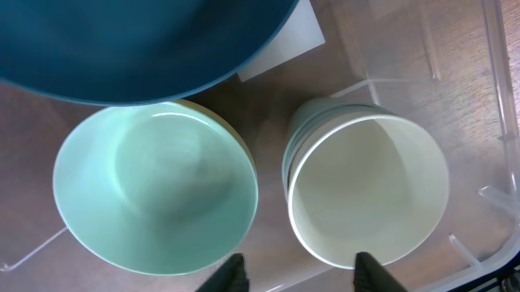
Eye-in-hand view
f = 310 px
The blue bowl located at 104,46 — depth? (Unit: cm)
18 cm
For alignment with the container located at 410,57, how much vertical motion in the tool frame does the gripper need? (Unit: cm)
4 cm up
whats the distance to the green cup from the gripper fingers
(Unit: cm)
18 cm
What depth does the camera see the container located at 410,57 at? (Unit: cm)
25 cm
What horizontal-and-vertical displacement aligns the gripper with the blue bowl located at 104,46? (Unit: cm)
12 cm to the left, 5 cm up
How far do I need to slide sideways to line up with the container located at 410,57? (Unit: cm)
9 cm to the right
